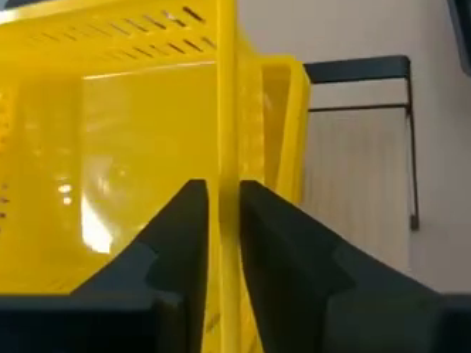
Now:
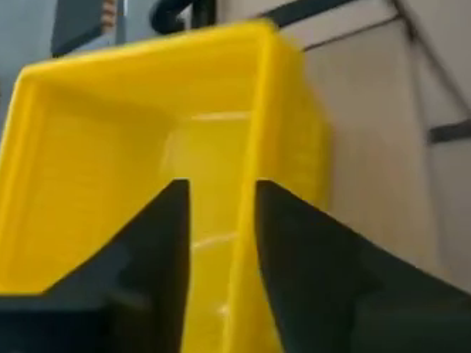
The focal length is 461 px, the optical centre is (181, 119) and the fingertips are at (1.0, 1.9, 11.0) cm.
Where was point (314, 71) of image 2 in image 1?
[313, 132]
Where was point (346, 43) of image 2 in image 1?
[349, 115]
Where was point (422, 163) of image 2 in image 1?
[404, 243]
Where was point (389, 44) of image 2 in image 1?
[389, 128]
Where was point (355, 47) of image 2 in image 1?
[356, 121]
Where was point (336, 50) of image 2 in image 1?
[339, 119]
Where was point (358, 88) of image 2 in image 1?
[352, 160]
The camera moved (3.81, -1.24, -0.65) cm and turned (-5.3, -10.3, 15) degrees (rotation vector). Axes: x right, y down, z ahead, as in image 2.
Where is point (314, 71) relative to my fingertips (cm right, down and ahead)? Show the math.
Match in image 1: (313, 132)
Lens distortion: small
Corrected for the turn = (313, 132) rotated by (5.3, 10.3, -15) degrees = (402, 40)
Shift in x = 402 - 314 = 88 px
Pixels from centre = 402 - 181 = 221 px
Depth = (focal length * move right - pixels from centre * move ahead) / shift = (461 * 3.81 - 221 * (-0.65)) / 88 = (1756.41 - (-143.65)) / 88 = 1900.06 / 88 = 21.6 cm
Right of the camera = (x - centre x) * depth / focal length = (314 - 181) * 21.6 / 461 = 6.2 cm
Down from the camera = (y - centre y) * depth / focal length = (71 - 119) * 21.6 / 461 = -2.2 cm
From the fingertips = (right, down, depth) - fingertips = (6.2, -2.2, 21.6) - (1.0, 1.9, 11.0) = (5.2, -4.1, 10.6) cm
Between the fingers? no
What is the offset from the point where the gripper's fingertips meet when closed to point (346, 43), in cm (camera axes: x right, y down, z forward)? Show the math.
Match in image 1: (349, 115)
Lens distortion: small
Corrected for the turn = (349, 115) rotated by (5.3, 10.3, -15) degrees = (438, 11)
Shift in x = 438 - 346 = 92 px
Pixels from centre = 438 - 181 = 257 px
Depth = (focal length * move right - pixels from centre * move ahead) / shift = (461 * 3.81 - 257 * (-0.65)) / 92 = (1756.41 - (-167.05)) / 92 = 1923.46 / 92 = 20.9 cm
Right of the camera = (x - centre x) * depth / focal length = (346 - 181) * 20.9 / 461 = 7.5 cm
Down from the camera = (y - centre y) * depth / focal length = (43 - 119) * 20.9 / 461 = -3.4 cm
From the fingertips = (right, down, depth) - fingertips = (7.5, -3.4, 20.9) - (1.0, 1.9, 11.0) = (6.5, -5.3, 9.9) cm
Between the fingers? no
